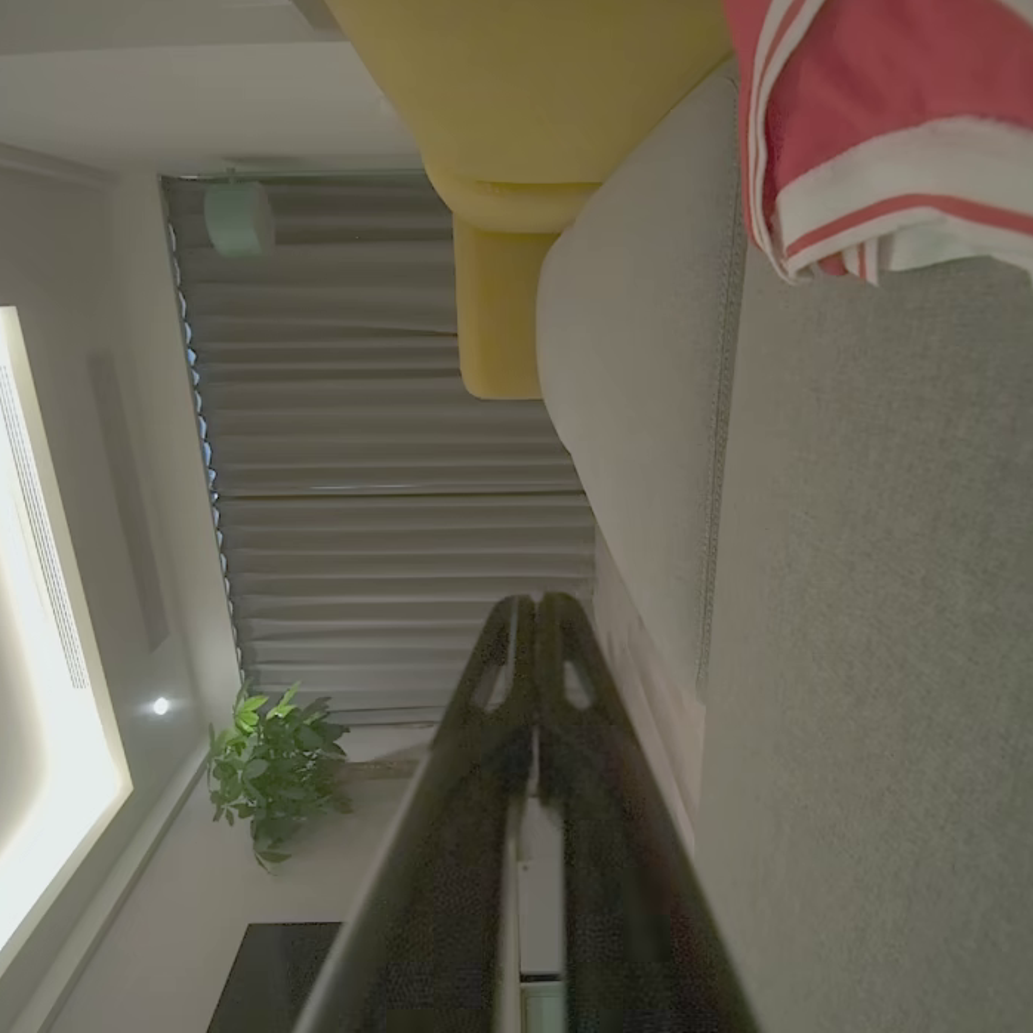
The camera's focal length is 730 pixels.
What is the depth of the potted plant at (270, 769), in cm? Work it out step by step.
Physical size ≈ 72.8 cm
Edge pixels: (216, 811), (334, 722)
Size in pixels = √((334 - 216)² + (811 - 722)²) = 148 px
Distance from the camera = focal length × physical size / size in pixels = 730 × 72.8 / 148 = 359.1 cm
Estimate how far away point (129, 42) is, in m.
1.525
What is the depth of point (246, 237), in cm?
291.6
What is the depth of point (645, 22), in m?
0.543
